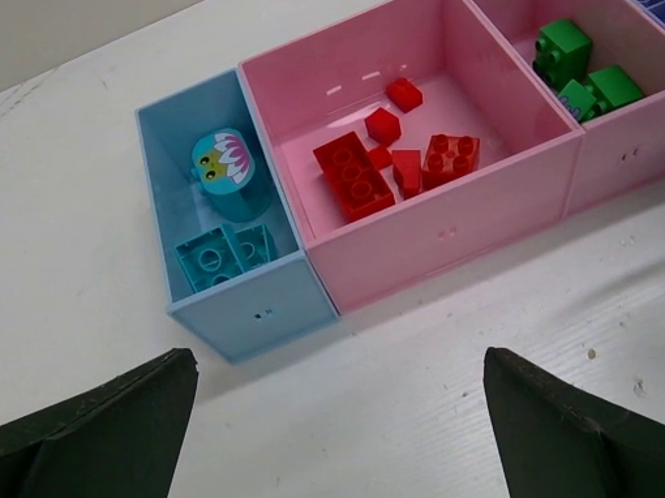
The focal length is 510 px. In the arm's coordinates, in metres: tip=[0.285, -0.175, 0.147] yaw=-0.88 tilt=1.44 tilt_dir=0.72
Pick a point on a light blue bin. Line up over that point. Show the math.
Light blue bin: pixel (275, 303)
Going straight down, the gripper lands at: (400, 469)
Gap right in the picture ~ -0.057 m
Gap up in the picture ~ 0.078 m
Picture right, in the arm's axes = (cos(yaw), sin(yaw)) = (cos(-0.88), sin(-0.88)) = (0.637, -0.771)
Picture up, in the arm's axes = (-sin(yaw), cos(yaw)) = (0.771, 0.637)
Move = gap right * picture right + gap up * picture up = -0.057 * (0.637, -0.771) + 0.078 * (0.771, 0.637) = (0.024, 0.094) m
Goal = tip + move = (0.285, -0.175) + (0.024, 0.094) = (0.309, -0.081) m
Distance to move = sqrt(0.024**2 + 0.094**2) = 0.097 m
Lined up to begin with (within 0.02 m)? 0.097 >= 0.02, so no
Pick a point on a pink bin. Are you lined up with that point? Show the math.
Pink bin: pixel (313, 90)
Going straight down, the gripper lands at: (400, 469)
Gap right in the picture ~ -0.045 m
Gap up in the picture ~ 0.255 m
Picture right, in the arm's axes = (cos(yaw), sin(yaw)) = (cos(-0.88), sin(-0.88)) = (0.637, -0.771)
Picture up, in the arm's axes = (-sin(yaw), cos(yaw)) = (0.771, 0.637)
Move = gap right * picture right + gap up * picture up = -0.045 * (0.637, -0.771) + 0.255 * (0.771, 0.637) = (0.168, 0.197) m
Goal = tip + move = (0.285, -0.175) + (0.168, 0.197) = (0.453, 0.022) m
Distance to move = sqrt(0.168**2 + 0.197**2) = 0.259 m
Lined up (within 0.02 m)? 0.259 >= 0.02, so no
